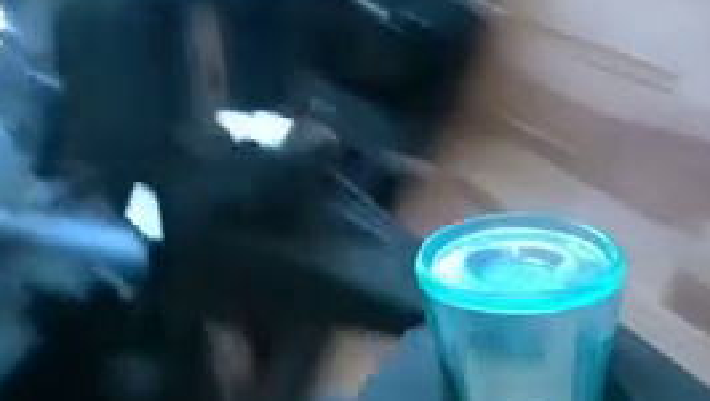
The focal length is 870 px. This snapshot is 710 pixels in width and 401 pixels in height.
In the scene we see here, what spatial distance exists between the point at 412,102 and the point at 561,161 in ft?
0.40

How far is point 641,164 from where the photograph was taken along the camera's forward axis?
414mm

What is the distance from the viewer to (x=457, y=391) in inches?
3.48

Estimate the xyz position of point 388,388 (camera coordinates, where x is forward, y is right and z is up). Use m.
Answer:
(0.086, 0.004, -0.019)

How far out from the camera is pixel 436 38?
0.54m

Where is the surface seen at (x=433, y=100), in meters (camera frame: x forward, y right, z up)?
(0.551, 0.052, 0.064)

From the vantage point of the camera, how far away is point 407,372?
8.9cm

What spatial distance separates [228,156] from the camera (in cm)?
19.7

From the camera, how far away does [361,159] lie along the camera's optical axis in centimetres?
55.3

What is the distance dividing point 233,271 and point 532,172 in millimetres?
306

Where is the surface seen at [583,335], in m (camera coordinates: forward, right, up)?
(0.085, 0.023, -0.014)

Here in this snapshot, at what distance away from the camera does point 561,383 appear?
0.282 feet

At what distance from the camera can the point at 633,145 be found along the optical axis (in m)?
0.42

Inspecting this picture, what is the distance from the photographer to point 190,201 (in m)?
0.20
